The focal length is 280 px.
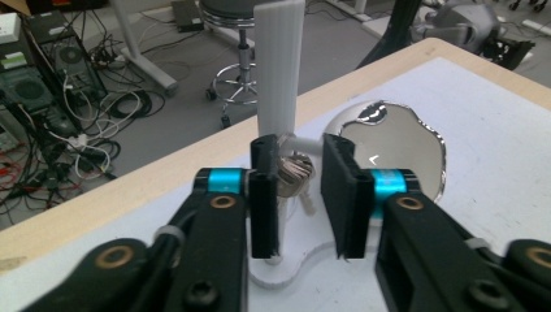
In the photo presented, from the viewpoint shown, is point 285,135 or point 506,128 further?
point 506,128

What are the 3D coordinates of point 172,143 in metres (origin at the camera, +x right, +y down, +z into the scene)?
(-0.468, -0.057, 1.275)

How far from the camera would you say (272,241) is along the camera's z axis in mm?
87

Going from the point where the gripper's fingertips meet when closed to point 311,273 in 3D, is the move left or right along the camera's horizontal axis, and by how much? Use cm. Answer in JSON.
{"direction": "right", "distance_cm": 2.7}

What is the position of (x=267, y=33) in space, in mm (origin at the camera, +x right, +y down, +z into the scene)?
(-4, -59, 135)

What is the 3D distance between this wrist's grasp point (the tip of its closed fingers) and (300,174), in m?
0.033

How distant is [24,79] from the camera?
1.029 meters

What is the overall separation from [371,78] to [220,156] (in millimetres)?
337

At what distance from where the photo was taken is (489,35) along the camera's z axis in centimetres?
159.8

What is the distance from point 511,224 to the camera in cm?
33.5

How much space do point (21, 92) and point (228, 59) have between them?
40.02 inches

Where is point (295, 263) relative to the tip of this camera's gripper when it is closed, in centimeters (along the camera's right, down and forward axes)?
(1.1, 10.1, 17.2)

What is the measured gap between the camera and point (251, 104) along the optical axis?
4.691 ft

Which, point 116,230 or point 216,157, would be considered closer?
point 116,230

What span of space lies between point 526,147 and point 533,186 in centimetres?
7.7

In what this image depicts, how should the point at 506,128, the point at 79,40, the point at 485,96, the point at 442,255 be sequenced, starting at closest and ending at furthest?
the point at 442,255, the point at 506,128, the point at 485,96, the point at 79,40

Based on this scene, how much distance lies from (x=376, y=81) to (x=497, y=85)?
22.0cm

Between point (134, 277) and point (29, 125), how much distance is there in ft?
4.791

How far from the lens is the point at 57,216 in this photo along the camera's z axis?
1.132ft

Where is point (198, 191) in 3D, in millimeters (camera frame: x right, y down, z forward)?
(-24, 11, 86)

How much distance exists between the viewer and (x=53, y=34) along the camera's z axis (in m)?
1.173

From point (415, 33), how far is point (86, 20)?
215.3 cm

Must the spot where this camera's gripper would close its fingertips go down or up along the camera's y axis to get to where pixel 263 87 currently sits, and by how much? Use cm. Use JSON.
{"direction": "up", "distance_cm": 4.4}

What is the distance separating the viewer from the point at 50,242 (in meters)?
0.322

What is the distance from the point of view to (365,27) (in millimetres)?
2002

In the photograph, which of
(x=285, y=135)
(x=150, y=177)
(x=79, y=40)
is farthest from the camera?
(x=79, y=40)

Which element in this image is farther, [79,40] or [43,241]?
[79,40]
